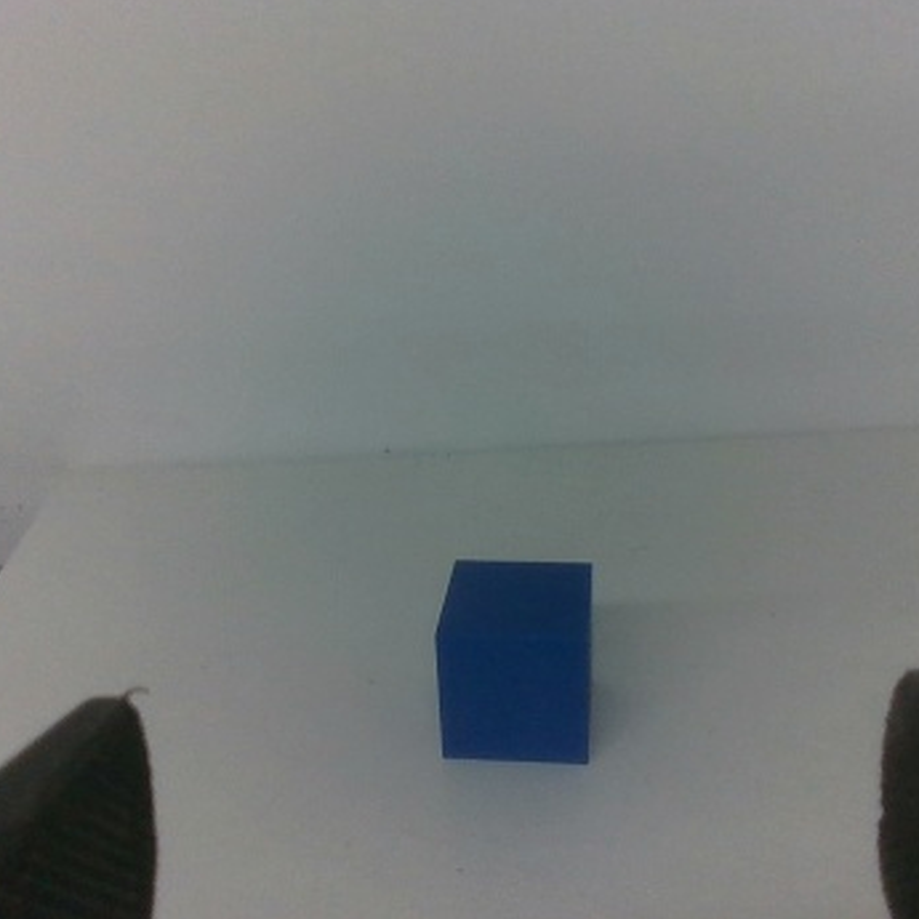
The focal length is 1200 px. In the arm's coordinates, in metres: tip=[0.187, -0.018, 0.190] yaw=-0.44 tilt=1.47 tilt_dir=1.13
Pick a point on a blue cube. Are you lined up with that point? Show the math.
Blue cube: at (518, 661)
Where the gripper would land if lowered vertically: below the image
Gap right in the image ~ 0.010 m
Gap up in the image ~ 0.232 m
Image right, in the arm's axes = (cos(yaw), sin(yaw)) = (cos(-0.44), sin(-0.44)) = (0.905, -0.426)
Image up, in the arm's axes = (-sin(yaw), cos(yaw)) = (0.426, 0.905)
Move = gap right * image right + gap up * image up = 0.010 * (0.905, -0.426) + 0.232 * (0.426, 0.905) = (0.108, 0.206) m
Target = tip + move = (0.187, -0.018) + (0.108, 0.206) = (0.295, 0.188) m
Distance to move = sqrt(0.108**2 + 0.206**2) = 0.233 m
Lined up (within 0.02 m)? 0.233 >= 0.02, so no
